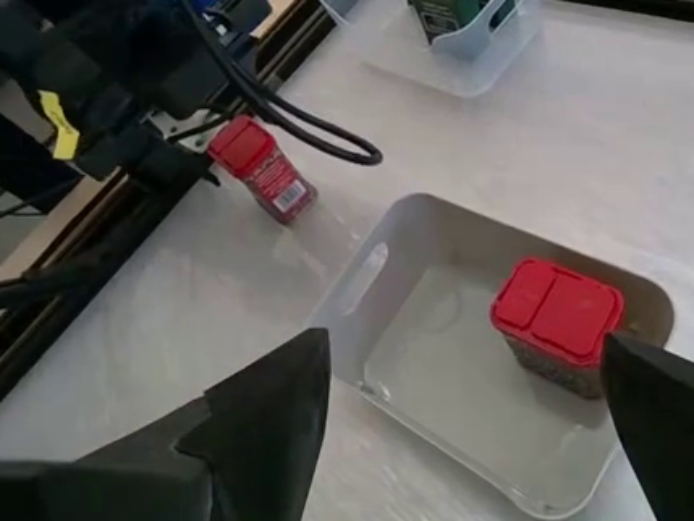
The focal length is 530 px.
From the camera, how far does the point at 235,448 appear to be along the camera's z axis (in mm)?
66

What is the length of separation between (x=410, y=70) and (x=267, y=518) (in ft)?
1.780

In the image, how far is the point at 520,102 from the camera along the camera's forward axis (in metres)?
0.471

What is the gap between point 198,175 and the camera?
2.018 ft

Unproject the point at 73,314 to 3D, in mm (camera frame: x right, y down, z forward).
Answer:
(-281, 57, 587)

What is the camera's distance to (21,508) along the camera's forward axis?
39 mm

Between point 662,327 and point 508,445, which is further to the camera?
point 508,445

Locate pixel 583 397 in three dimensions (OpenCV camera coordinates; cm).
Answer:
(15.2, 8.8, 32.1)

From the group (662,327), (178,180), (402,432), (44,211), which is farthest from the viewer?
(44,211)

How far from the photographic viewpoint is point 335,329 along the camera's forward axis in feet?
1.206

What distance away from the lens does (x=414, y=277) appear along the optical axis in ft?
1.341

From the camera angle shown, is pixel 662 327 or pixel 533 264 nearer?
pixel 662 327

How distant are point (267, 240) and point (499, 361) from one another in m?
0.261

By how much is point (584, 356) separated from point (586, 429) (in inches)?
3.40

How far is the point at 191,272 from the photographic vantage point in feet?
1.803

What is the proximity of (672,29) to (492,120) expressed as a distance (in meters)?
0.177

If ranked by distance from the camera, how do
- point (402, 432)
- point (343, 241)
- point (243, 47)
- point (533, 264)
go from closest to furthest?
point (533, 264) < point (402, 432) < point (243, 47) < point (343, 241)

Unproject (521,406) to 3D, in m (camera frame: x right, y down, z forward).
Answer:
(0.117, 0.099, 0.341)

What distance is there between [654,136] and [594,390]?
0.223 metres

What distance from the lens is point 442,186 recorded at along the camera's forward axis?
1.521 feet

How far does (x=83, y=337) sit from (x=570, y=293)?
0.490m

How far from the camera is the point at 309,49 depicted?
649mm

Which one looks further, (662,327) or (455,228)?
(455,228)
